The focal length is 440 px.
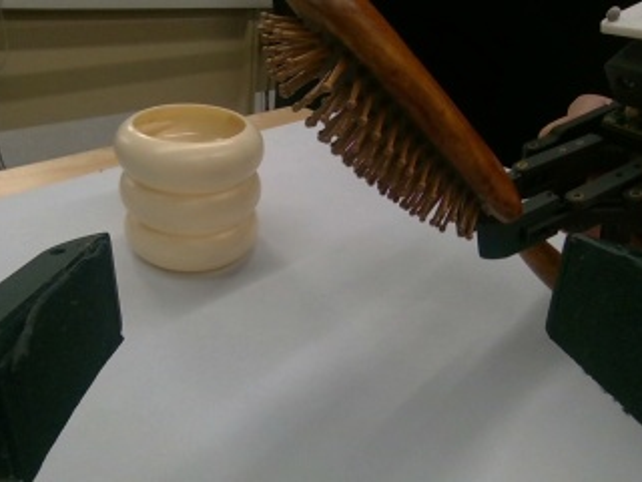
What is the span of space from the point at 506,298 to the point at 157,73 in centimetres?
159.5

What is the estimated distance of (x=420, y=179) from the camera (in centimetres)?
17.4

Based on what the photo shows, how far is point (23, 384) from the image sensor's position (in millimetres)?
59

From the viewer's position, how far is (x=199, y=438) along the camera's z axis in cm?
21.1

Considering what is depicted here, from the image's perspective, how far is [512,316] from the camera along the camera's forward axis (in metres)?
0.325

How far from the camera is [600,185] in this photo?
216 millimetres

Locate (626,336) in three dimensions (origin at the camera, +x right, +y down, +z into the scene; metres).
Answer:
(0.052, 0.016, 0.079)

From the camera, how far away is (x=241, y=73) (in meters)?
1.829

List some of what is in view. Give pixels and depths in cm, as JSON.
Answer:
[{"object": "brush", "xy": [382, 121], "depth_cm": 15.7}, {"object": "cream cup", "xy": [189, 185], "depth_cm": 27.0}]

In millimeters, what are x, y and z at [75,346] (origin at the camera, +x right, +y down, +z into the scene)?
(-43, 18, 72)

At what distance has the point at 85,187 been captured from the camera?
15.63 inches

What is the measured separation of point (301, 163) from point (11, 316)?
45.6cm

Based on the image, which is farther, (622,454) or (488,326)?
(488,326)

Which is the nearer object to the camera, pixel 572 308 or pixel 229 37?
pixel 572 308

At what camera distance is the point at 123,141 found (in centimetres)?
27.0

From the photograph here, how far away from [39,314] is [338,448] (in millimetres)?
189

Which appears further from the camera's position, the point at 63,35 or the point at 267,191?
the point at 63,35

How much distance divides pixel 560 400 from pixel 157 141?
28.7 centimetres
